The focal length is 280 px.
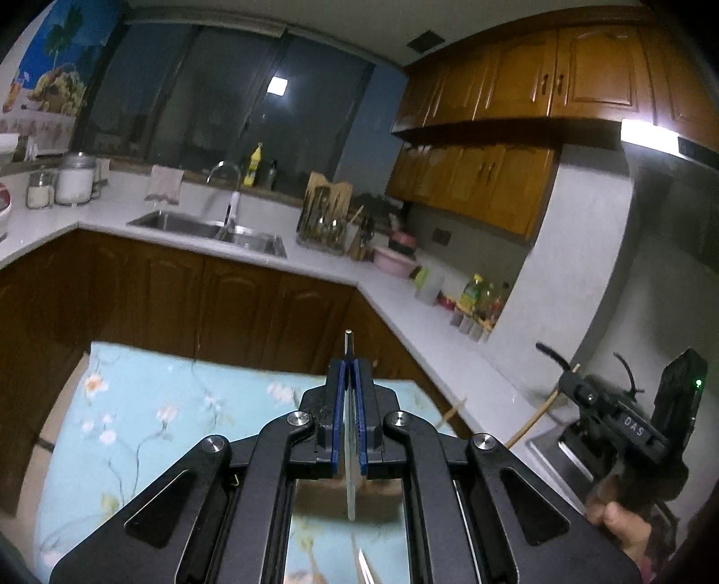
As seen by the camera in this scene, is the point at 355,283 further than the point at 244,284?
Yes

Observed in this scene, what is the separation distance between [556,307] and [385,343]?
24.49 inches

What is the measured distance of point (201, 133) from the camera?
1.385 meters

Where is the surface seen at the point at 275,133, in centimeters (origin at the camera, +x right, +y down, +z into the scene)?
(-46.0, -105.0, 153.9)

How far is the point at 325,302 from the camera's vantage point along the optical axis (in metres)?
1.325

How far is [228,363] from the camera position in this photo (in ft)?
4.310

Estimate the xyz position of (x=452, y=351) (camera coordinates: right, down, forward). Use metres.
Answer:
(0.365, 0.194, 0.895)

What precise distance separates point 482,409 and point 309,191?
1.342 meters

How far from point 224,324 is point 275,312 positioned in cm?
25.2

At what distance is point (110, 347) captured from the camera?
0.414 m

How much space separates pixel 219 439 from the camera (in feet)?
0.232

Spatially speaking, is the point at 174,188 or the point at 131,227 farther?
the point at 174,188

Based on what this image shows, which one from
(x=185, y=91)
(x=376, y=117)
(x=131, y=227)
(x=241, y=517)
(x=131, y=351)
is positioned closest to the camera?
(x=241, y=517)

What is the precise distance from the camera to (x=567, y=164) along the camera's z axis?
2.177ft

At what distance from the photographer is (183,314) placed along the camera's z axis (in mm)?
1136

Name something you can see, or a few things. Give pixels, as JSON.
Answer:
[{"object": "metal utensil", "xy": [349, 472]}]

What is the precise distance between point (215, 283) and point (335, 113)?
4.504ft

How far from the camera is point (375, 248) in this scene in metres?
1.704
